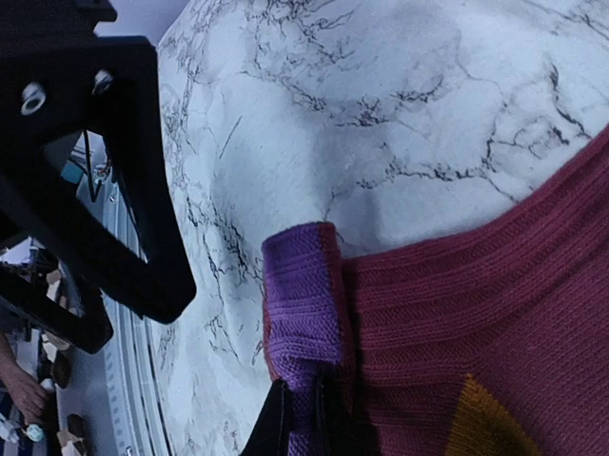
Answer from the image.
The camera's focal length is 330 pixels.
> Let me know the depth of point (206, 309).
6.4 inches or so.
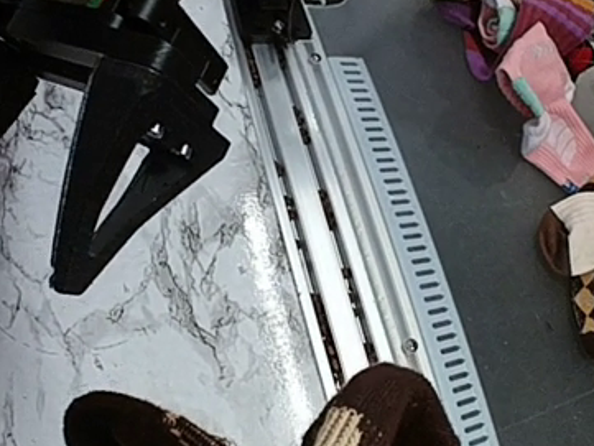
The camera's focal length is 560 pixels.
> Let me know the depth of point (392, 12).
22.5 inches or so.
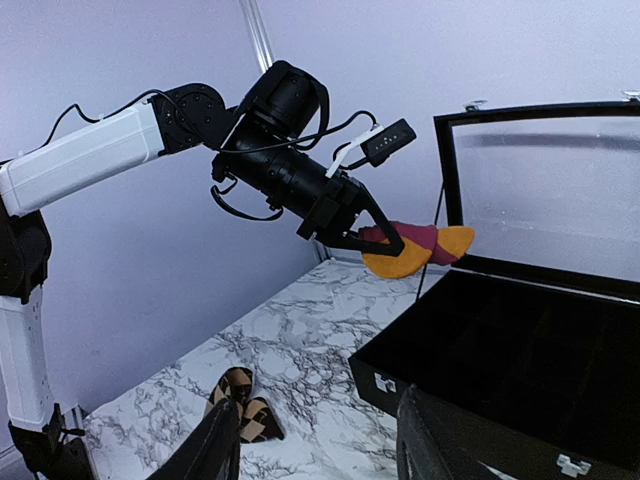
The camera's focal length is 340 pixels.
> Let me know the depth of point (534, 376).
12.2 inches or so.
